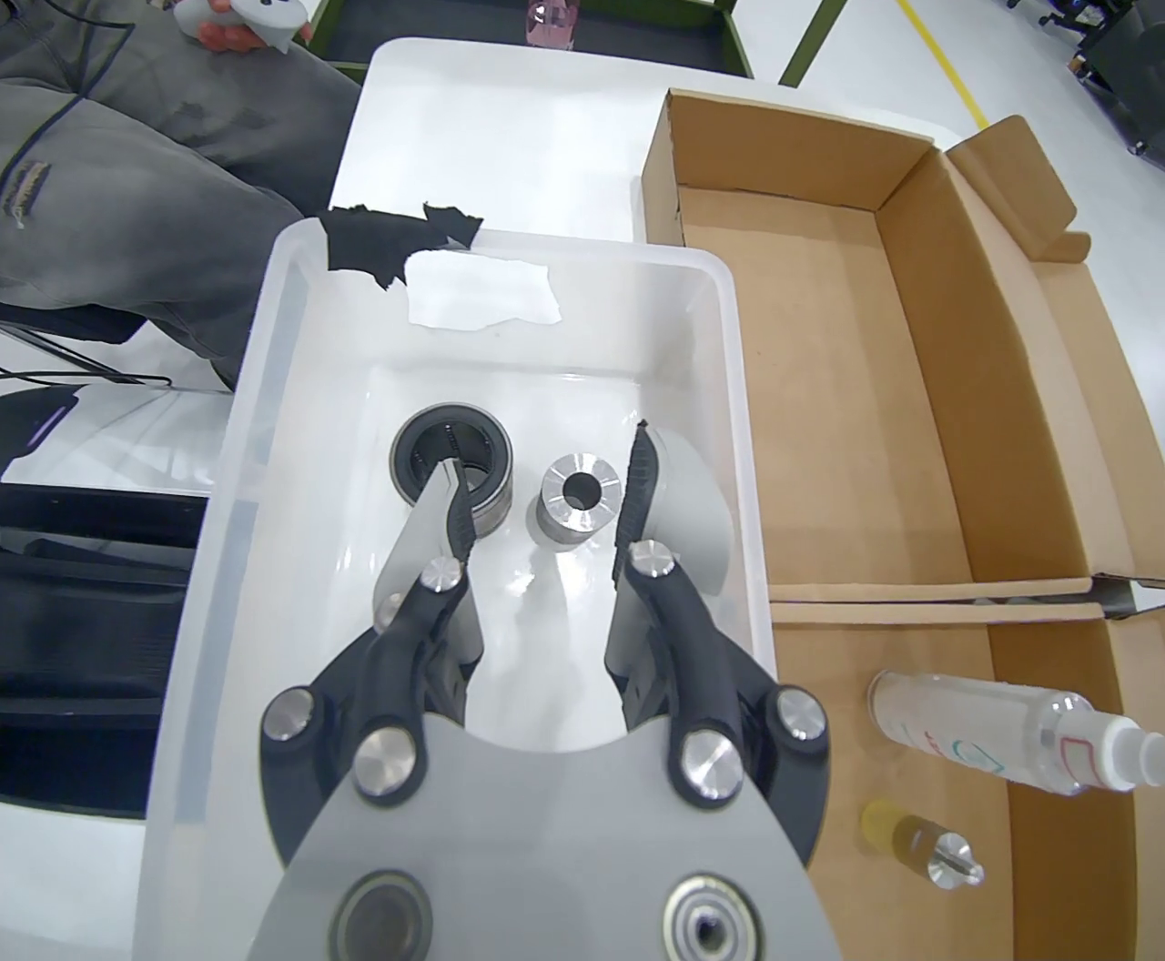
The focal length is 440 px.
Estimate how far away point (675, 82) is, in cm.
38.7
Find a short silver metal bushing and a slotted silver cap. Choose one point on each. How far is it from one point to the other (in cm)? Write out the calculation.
Short silver metal bushing: pixel (577, 494), depth ≈ 21.7 cm
Slotted silver cap: pixel (920, 848), depth ≈ 18.1 cm
Difference across the image ≈ 23.0 cm
Depth difference = 21.7 - 18.1 = 3.6 cm
Straight-line distance = √(difference across the image² + depth difference²) = √(23.0² + 3.6²) = 23.3 cm
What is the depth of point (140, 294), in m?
0.37
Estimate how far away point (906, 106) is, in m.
1.53
